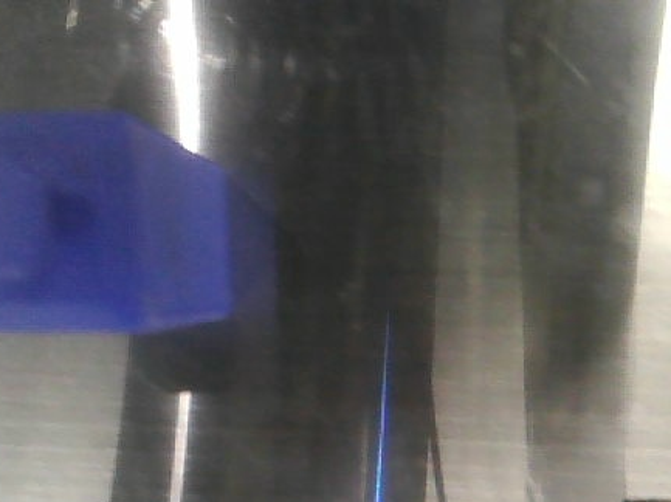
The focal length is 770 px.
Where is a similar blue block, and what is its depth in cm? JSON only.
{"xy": [76, 220], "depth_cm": 14.2}
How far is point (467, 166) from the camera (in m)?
0.224
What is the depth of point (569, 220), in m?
0.224
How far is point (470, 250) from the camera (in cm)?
22.6
